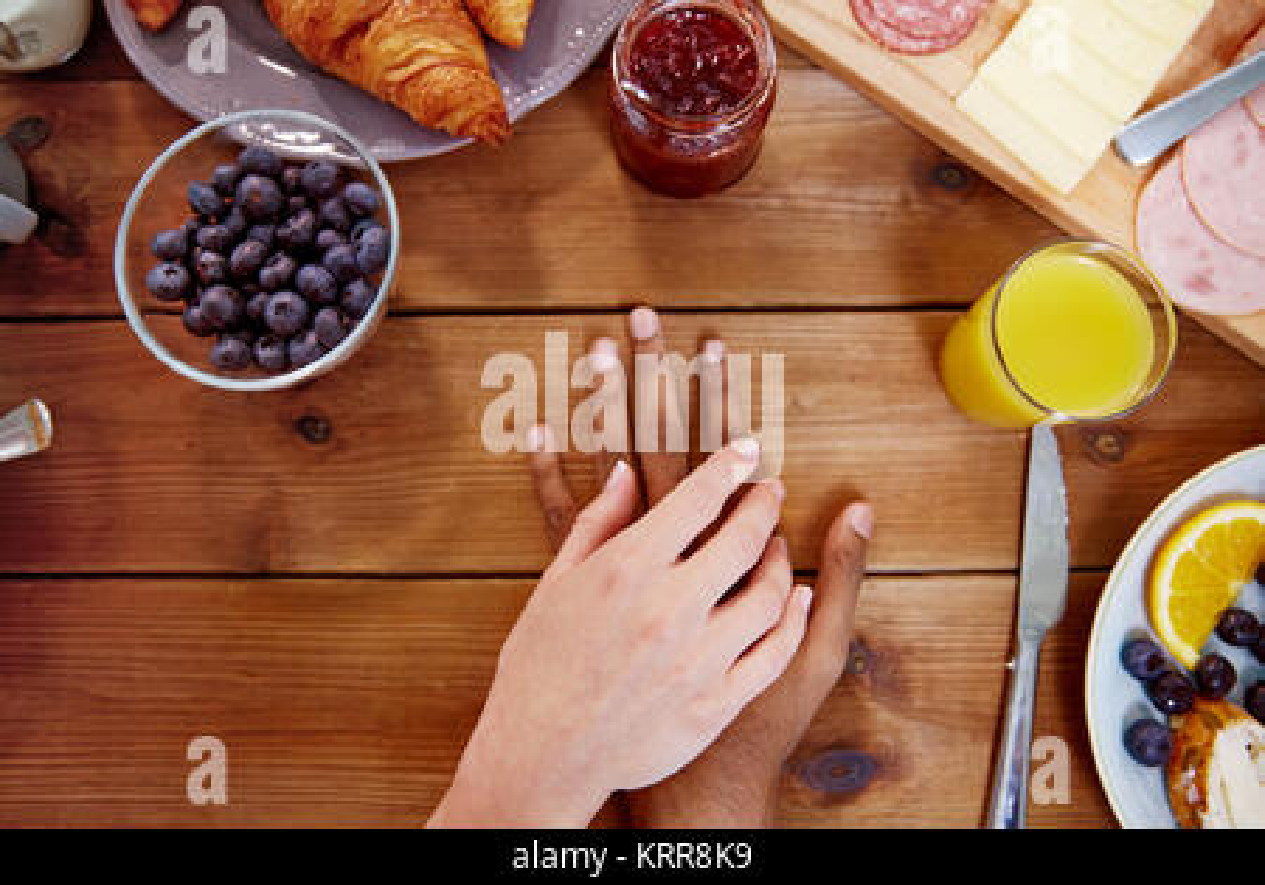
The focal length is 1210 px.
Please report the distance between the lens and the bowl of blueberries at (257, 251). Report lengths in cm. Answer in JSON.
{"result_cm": 48.0}
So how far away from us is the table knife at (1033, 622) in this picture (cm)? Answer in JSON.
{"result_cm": 52.7}
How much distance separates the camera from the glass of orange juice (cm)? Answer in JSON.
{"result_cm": 52.1}
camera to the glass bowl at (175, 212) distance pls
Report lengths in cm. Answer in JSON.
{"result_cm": 52.2}
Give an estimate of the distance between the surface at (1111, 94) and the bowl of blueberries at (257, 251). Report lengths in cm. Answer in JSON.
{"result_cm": 37.3}
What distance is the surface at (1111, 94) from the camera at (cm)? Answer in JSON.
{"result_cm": 53.6}
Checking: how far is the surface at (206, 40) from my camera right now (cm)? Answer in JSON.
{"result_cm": 52.6}
